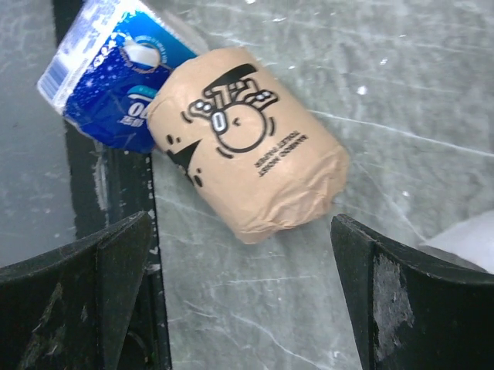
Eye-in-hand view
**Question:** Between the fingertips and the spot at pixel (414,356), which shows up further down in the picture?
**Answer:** The spot at pixel (414,356) is further down in the picture.

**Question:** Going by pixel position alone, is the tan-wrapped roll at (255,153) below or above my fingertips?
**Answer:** In the camera image, the tan-wrapped roll at (255,153) is above the fingertips.

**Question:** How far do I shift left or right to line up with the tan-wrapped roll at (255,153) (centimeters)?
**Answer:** For the tan-wrapped roll at (255,153): 0.4 centimeters right.

